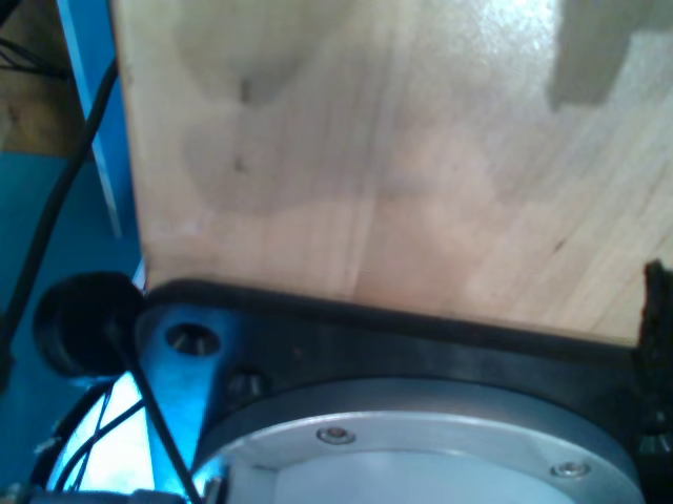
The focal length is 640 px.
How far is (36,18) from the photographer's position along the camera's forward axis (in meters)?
1.040

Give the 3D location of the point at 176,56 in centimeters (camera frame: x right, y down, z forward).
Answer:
(-2.3, -2.9, 9.4)

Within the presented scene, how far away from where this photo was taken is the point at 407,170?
10.6 centimetres

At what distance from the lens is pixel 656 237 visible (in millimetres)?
112

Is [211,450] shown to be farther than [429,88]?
Yes

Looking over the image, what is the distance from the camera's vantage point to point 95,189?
3.733 feet

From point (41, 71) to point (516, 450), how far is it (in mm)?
1163

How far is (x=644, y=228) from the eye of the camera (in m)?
0.111

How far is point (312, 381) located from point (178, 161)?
0.058 m

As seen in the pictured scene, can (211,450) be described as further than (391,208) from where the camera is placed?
Yes

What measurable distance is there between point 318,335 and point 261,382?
0.022 meters

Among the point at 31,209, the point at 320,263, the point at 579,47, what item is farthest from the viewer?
the point at 31,209

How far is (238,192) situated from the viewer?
111mm

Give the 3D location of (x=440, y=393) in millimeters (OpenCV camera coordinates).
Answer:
(22, 29, 133)

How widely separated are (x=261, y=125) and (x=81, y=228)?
106.5 centimetres

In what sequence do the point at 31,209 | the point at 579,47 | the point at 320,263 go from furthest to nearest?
the point at 31,209 → the point at 320,263 → the point at 579,47

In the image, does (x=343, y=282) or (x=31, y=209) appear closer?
(x=343, y=282)

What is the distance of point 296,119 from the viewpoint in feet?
0.329

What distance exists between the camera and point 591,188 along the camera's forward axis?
0.105m

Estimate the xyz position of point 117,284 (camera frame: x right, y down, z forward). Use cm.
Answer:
(-4.8, 0.6, 14.3)

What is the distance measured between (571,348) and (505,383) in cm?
1.5

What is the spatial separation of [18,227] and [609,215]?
3.841 feet

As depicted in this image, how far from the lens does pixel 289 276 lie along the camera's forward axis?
126 millimetres
